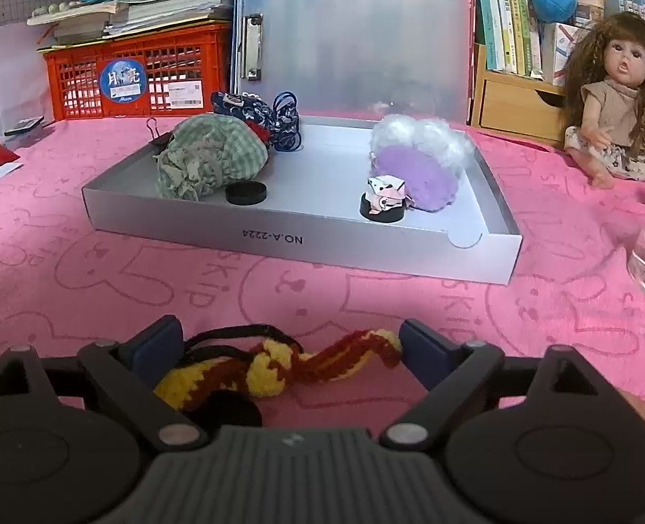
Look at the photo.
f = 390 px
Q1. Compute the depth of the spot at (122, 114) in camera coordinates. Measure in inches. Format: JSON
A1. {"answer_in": 22.7}

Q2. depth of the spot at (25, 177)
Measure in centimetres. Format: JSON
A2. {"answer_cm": 35.7}

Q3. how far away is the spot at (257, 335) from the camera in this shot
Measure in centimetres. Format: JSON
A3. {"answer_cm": 19.0}

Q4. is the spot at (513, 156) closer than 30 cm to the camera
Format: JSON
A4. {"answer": false}

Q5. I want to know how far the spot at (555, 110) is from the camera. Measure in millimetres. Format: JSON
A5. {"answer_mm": 469}

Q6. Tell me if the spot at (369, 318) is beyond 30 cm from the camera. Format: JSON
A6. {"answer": false}

